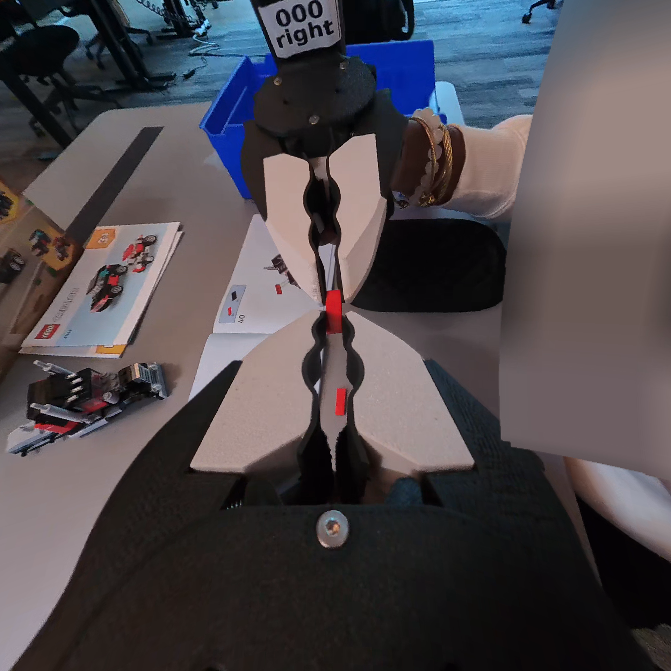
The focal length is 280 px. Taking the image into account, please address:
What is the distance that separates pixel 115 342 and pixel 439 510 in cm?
36.7

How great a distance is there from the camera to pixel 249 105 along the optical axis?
439mm

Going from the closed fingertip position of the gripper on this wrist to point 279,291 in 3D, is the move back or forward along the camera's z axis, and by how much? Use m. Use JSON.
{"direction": "forward", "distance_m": 0.184}

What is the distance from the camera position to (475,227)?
1.060ft

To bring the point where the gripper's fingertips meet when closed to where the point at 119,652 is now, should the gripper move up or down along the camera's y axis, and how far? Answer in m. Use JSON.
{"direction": "down", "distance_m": 0.052}

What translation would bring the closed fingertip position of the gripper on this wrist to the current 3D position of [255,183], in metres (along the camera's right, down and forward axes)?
(-0.044, -0.076, 0.015)

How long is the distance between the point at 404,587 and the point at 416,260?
11.85 inches

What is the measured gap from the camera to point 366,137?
0.503ft

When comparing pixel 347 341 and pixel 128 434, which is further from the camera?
pixel 128 434

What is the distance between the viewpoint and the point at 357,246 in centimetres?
13.9

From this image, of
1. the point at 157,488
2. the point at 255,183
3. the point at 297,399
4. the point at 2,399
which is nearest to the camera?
the point at 157,488

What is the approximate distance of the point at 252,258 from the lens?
35.9cm

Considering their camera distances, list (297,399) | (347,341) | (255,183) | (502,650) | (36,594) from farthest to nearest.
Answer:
(36,594) → (255,183) → (347,341) → (297,399) → (502,650)

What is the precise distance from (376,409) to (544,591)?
1.73 inches

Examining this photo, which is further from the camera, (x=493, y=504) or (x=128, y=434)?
(x=128, y=434)

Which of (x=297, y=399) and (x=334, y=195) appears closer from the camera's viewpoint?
(x=297, y=399)

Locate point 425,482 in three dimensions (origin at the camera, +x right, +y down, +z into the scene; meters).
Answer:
(0.020, 0.032, 0.061)

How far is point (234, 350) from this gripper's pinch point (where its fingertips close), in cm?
18.5

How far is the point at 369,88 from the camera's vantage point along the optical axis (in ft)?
0.51

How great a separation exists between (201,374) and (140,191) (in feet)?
1.22

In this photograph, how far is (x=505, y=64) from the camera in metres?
2.04

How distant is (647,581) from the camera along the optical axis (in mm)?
225

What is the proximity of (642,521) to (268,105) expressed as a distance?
366mm

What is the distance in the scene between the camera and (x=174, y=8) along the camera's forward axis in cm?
279.2

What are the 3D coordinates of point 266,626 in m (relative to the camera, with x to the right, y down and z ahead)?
(-0.010, 0.041, 0.039)

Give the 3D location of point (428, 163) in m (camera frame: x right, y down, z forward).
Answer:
(0.078, -0.143, 0.233)

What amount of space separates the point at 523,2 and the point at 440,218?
393.0 cm
